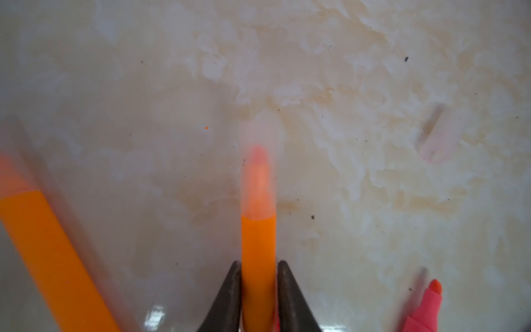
Q1. How far is the orange pen at 259,267 from the tool's pointing line, up or down, in the wrist camera image? In centimetres, please. Return JSON. Use signs: + is up.
A1. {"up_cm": 1.4}

